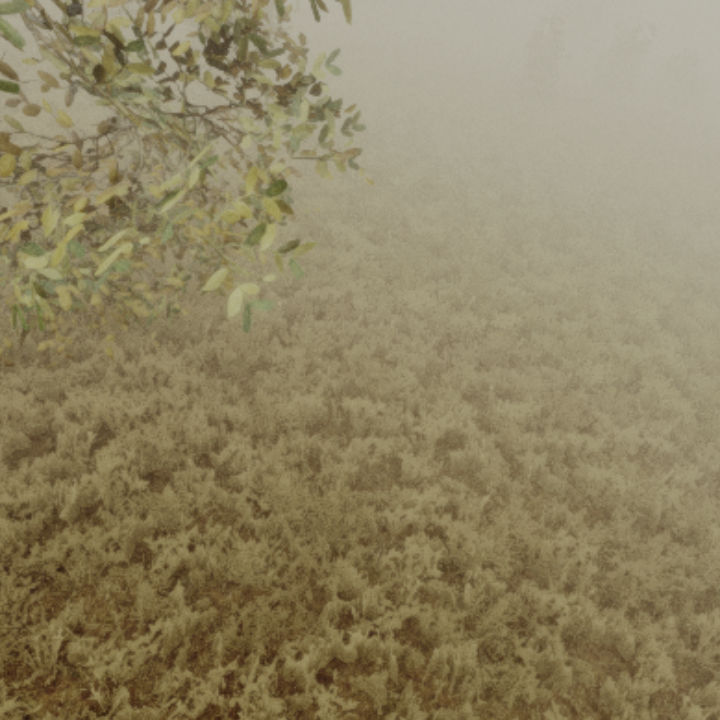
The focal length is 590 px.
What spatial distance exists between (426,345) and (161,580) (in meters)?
4.72

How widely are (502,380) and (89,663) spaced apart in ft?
19.6

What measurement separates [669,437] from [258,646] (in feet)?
20.7

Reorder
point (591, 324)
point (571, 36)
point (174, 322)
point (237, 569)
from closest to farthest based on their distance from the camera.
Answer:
point (237, 569) → point (174, 322) → point (591, 324) → point (571, 36)

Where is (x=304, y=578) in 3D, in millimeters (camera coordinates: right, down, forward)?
(-503, 2143, 6345)

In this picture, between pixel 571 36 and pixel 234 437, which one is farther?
pixel 571 36

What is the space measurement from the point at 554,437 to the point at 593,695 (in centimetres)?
308

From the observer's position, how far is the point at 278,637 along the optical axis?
19.1ft

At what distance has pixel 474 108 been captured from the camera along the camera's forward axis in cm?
2094

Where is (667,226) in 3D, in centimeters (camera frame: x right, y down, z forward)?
(824, -358, 1464)

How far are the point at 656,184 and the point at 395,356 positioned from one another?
14.4m

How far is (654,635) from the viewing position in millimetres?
5950

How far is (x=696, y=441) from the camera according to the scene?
27.7 ft

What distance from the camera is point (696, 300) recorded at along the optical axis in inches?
448

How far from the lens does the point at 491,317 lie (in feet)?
33.8

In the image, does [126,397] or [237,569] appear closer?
[237,569]

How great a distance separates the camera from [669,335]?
10.1 meters

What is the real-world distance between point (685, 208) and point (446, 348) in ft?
41.1

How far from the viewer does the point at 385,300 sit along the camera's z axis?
33.5 feet

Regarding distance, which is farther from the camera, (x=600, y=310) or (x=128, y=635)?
(x=600, y=310)

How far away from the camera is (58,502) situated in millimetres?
6532

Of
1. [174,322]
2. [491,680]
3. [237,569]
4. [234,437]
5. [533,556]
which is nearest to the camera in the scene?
[491,680]
